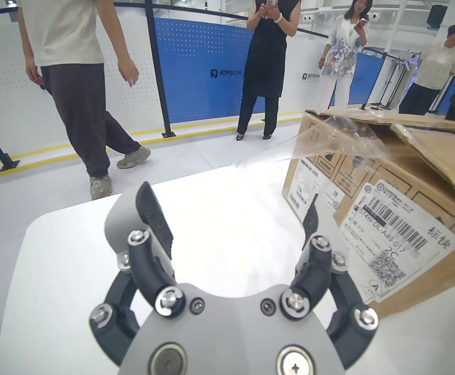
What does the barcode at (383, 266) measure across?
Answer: ~2.7 cm
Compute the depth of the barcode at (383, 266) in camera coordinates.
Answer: ~15.7 cm
